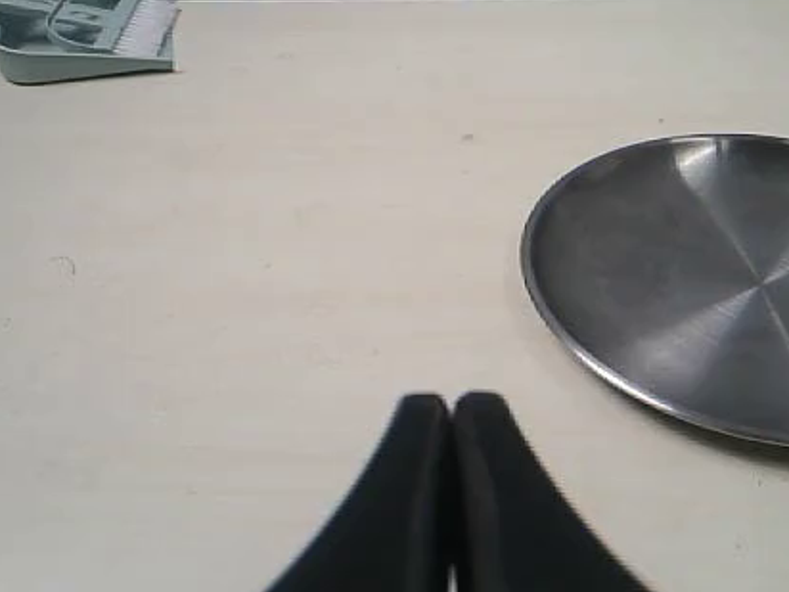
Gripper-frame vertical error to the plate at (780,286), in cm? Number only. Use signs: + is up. -9.3
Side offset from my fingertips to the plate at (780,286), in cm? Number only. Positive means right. 13.9
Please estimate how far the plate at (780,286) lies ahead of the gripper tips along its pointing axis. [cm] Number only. 25.4
